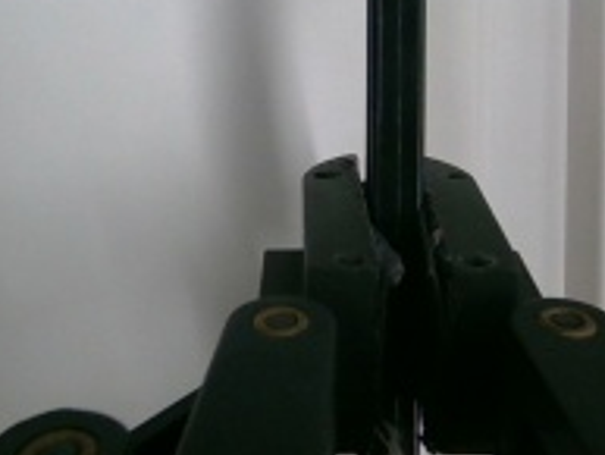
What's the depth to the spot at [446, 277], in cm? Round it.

approx. 8 centimetres

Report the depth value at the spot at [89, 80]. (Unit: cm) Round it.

approx. 17 centimetres

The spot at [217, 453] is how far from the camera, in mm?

approx. 57 millimetres

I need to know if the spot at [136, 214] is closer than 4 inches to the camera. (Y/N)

N

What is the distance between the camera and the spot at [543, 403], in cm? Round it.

approx. 6 centimetres

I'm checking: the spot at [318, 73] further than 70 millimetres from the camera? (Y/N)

Y

